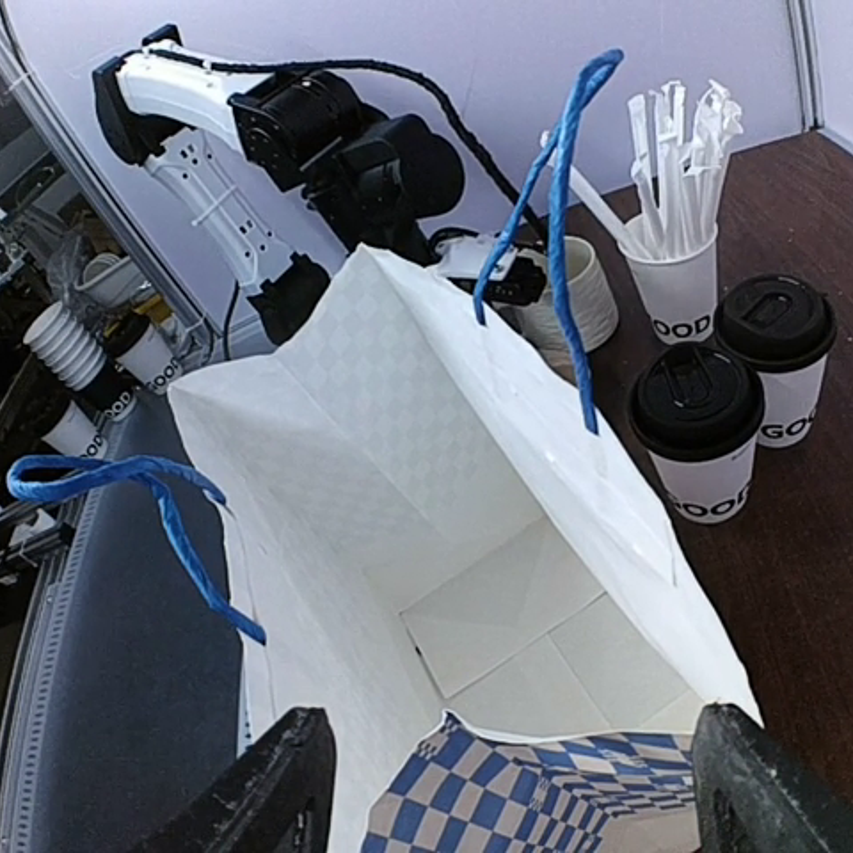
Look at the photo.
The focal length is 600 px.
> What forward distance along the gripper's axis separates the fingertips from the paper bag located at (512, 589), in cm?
30.1 centimeters along the approach axis.
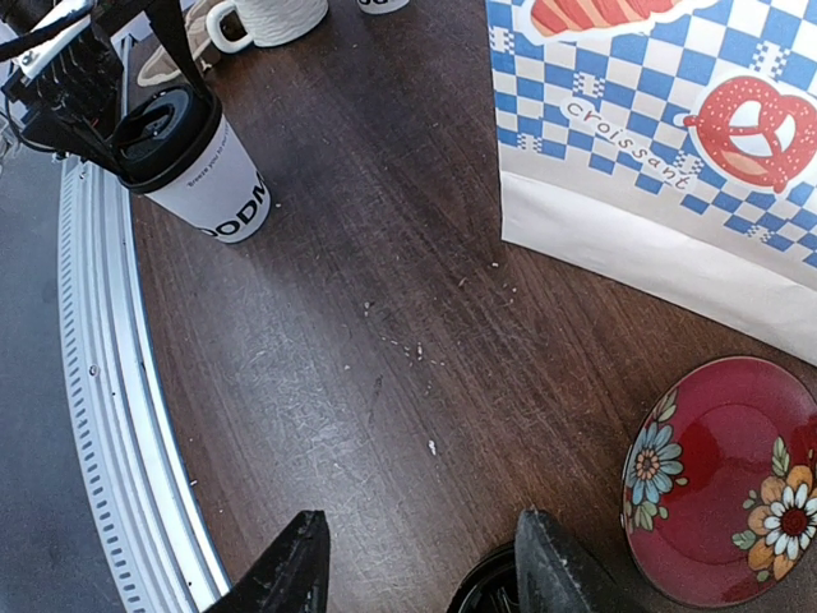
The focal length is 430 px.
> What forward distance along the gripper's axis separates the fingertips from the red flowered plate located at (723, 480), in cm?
8.2 centimeters along the approach axis.
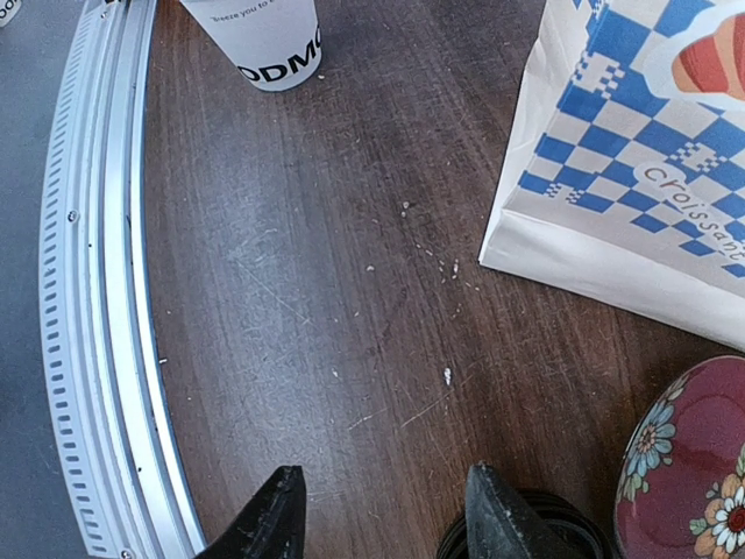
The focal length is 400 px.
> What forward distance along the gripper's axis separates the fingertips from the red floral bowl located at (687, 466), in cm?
5.4 centimeters along the approach axis.
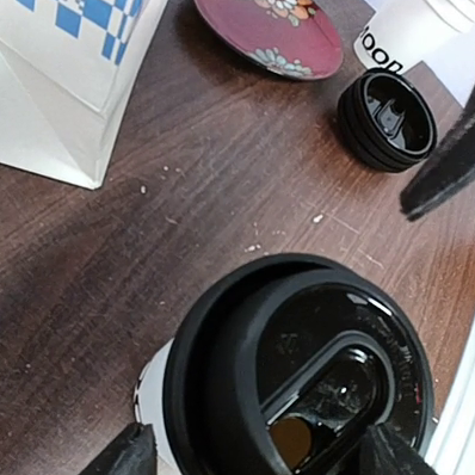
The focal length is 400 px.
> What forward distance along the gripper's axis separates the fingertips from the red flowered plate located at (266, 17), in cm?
33.2 centimeters along the approach axis.
